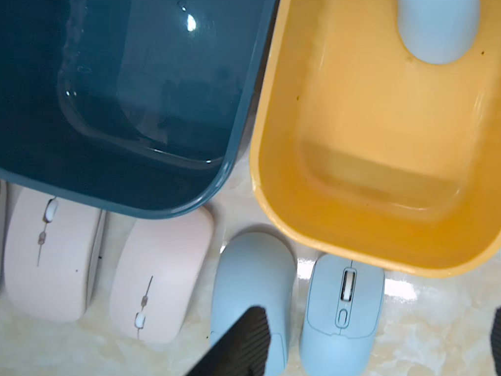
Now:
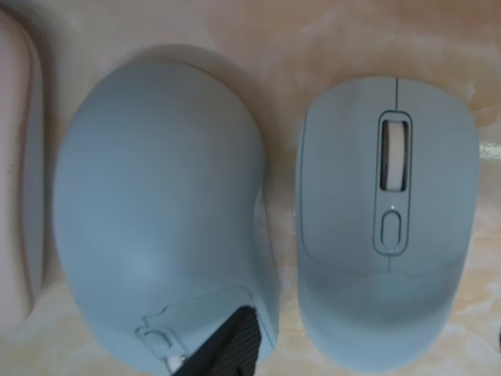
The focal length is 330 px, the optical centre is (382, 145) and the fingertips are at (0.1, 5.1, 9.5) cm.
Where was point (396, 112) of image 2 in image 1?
[351, 268]
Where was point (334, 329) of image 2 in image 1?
[313, 361]
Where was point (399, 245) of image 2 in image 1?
[345, 323]
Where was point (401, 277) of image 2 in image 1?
[344, 338]
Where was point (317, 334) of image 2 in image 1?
[305, 365]
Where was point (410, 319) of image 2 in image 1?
[347, 359]
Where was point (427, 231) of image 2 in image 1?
[358, 319]
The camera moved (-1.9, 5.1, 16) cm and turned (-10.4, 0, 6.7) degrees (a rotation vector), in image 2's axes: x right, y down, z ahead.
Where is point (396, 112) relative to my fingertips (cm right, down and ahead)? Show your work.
Same point in image 1: (351, 268)
Lens distortion: small, but non-square pixels can throw off triangulation
Depth ≈ 9.3 cm
Right of the camera = (x − centre x) × depth / focal length = (396 − 382) × 9.3 / 330 = 0.4 cm
Down from the camera = (y − centre y) × depth / focal length = (112 − 145) × 9.3 / 330 = -0.9 cm
From the fingertips = (right, down, depth) − fingertips = (0.4, -0.9, 9.3) − (0.1, 5.1, 9.5) = (0.3, -6.0, -0.2) cm
Would the fingertips close on that exact spot? no
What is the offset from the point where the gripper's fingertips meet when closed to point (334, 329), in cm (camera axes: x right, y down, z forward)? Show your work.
Same point in image 1: (313, 361)
Lens distortion: small, but non-square pixels can throw off triangulation
Depth ≈ 10.4 cm
Right of the camera ≈ -1.5 cm
Down from the camera ≈ 5.4 cm
From the fingertips = (right, down, depth) − fingertips = (-1.5, 5.4, 10.4) − (0.1, 5.1, 9.5) = (-1.6, 0.3, 0.9) cm
Would the fingertips close on that exact spot? maybe
